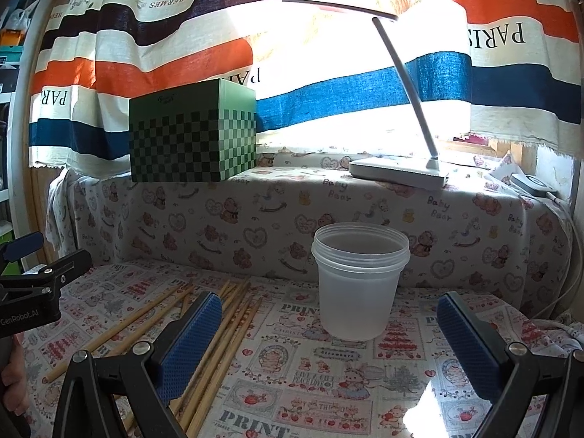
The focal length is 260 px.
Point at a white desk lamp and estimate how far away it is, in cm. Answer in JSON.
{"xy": [417, 172], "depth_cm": 29.6}
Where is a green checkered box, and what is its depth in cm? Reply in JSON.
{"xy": [190, 132], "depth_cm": 28.5}
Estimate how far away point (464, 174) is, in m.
0.389
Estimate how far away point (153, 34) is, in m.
0.311
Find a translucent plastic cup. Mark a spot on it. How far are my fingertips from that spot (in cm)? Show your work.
Where the fingertips would meet: at (332, 290), depth ≈ 12.9 cm
Translucent plastic cup: at (361, 260), depth ≈ 21.4 cm
Ahead = object depth - fingertip depth = 21.4 - 12.9 = 8.5 cm
Right of the fingertips ≈ 2.5 cm
Down from the fingertips ≈ -0.1 cm
Distance = √(ahead² + right² + down²) = √(8.5² + 2.5² + (-0.1)²) = 8.9 cm
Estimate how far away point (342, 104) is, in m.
0.395
